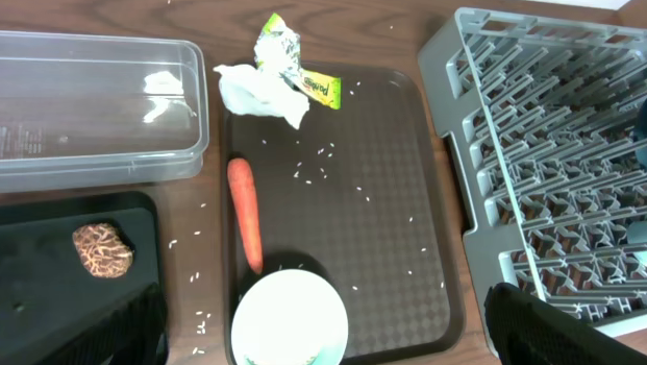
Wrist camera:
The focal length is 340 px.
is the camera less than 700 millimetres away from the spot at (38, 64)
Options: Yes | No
Yes
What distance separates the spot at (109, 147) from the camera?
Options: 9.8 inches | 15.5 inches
15.5 inches
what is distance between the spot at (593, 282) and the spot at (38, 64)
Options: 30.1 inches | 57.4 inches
30.1 inches
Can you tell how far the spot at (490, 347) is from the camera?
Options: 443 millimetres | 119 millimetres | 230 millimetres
443 millimetres
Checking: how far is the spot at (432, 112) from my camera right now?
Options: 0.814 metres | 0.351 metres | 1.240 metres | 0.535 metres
0.535 metres
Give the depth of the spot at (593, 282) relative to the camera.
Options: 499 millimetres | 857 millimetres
499 millimetres
